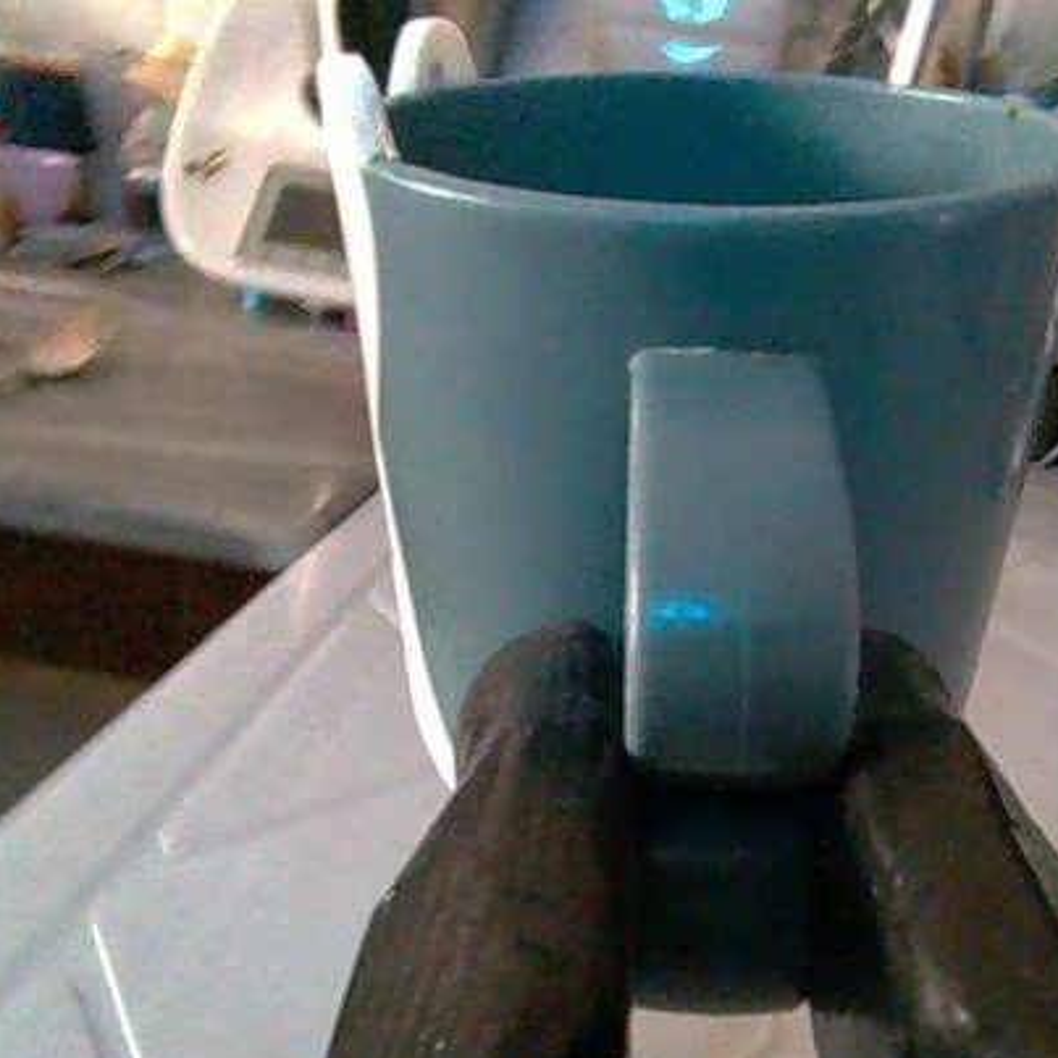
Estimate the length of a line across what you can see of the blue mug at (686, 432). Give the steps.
Physical span ~ 7.1 cm
Edges: (371, 388), (1021, 479)
Span in pixels = sqrt((1021 - 371)**2 + (479 - 388)**2) = 656 px
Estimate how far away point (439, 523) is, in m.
0.111
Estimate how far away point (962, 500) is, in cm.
10.9
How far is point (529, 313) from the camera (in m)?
0.089
